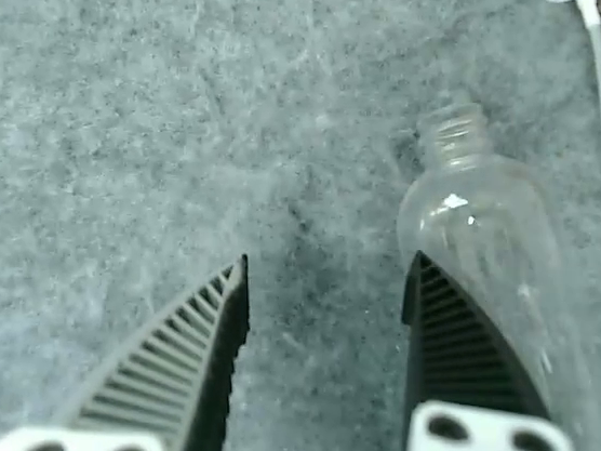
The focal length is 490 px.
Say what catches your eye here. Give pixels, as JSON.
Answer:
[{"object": "uncapped clear bottle", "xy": [488, 249]}]

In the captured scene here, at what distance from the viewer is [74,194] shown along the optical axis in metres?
0.182

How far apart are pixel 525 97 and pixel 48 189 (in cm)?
18.2

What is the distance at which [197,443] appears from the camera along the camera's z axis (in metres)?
0.085

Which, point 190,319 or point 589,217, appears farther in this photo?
point 589,217

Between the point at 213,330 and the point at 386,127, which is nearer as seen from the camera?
the point at 213,330

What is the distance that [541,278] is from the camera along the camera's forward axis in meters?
0.162

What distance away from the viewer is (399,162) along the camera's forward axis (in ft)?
0.589

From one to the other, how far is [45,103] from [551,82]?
7.59 inches

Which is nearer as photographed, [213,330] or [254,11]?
[213,330]

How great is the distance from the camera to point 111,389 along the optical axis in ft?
0.295

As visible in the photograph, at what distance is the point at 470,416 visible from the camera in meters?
0.073

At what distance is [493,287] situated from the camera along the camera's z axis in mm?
149

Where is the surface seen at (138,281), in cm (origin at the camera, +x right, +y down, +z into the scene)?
(-5.8, 2.0, 17.6)

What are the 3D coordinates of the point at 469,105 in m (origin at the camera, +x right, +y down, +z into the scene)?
(0.062, -0.044, 0.179)

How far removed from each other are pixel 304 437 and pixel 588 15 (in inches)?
7.14

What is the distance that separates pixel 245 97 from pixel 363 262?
77 millimetres

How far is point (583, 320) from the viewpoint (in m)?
0.167
